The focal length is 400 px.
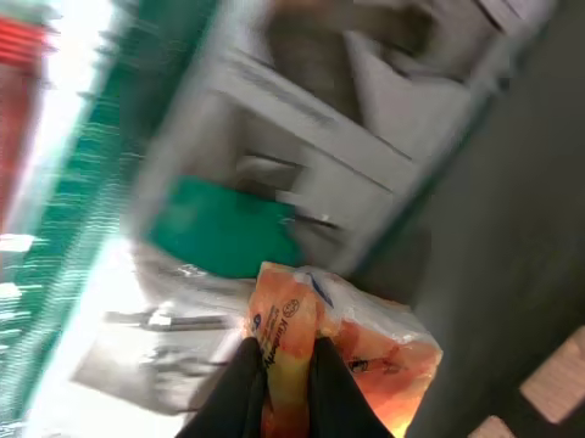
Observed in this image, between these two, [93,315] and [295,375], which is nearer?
[295,375]

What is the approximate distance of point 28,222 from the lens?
87mm

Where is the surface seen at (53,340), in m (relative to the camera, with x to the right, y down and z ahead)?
(-0.063, 0.032, 0.100)

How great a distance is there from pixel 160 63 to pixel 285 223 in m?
0.044

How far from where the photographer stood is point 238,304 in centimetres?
9.7

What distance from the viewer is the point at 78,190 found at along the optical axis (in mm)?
87

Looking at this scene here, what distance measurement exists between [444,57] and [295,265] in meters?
0.062

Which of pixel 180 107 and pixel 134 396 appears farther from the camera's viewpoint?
pixel 134 396

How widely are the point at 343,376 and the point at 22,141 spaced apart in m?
0.080

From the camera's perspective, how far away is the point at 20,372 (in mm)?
102

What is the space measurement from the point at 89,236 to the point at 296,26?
6.7 cm

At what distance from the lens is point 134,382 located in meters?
0.108

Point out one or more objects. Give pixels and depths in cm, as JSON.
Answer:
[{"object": "orange packet", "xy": [366, 347], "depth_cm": 8.3}]

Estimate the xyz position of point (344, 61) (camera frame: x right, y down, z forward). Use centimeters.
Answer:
(1.2, -3.5, 8.9)

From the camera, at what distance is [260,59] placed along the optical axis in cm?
8.5

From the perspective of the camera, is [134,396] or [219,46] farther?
[134,396]

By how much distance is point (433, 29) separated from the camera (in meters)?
0.092

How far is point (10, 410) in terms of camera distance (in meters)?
0.105
